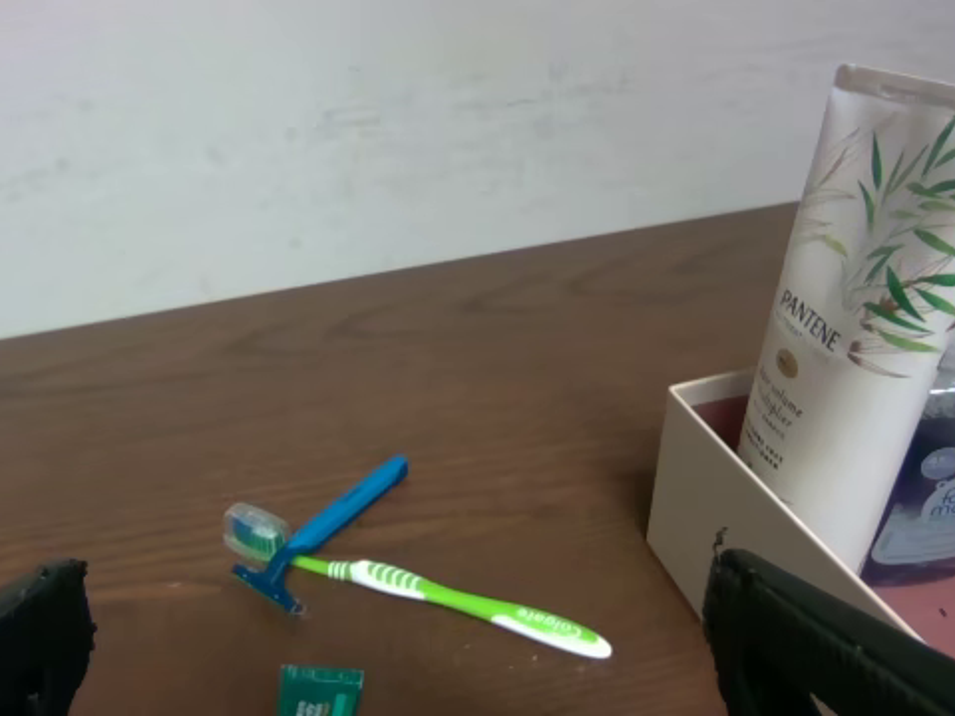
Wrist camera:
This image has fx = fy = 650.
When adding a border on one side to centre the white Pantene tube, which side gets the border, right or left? right
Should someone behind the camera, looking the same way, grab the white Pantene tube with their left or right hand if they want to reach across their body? left
